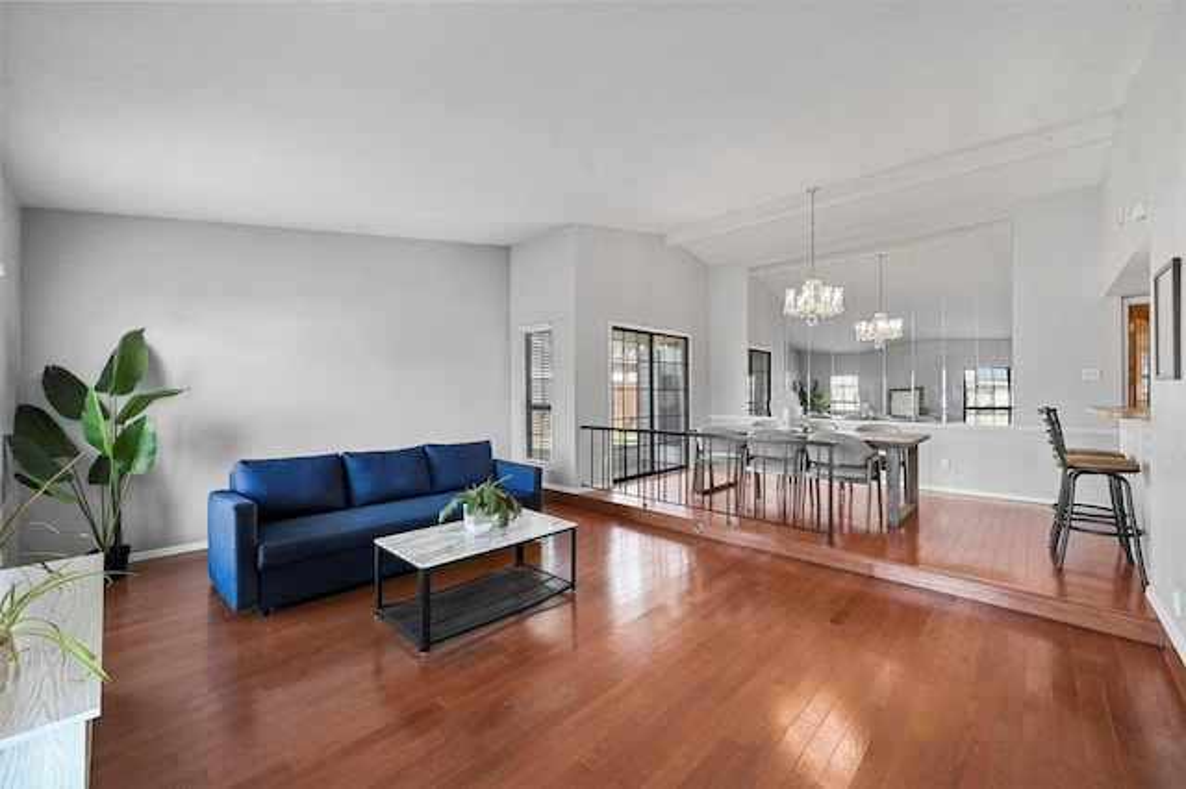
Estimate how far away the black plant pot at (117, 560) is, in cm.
387.7
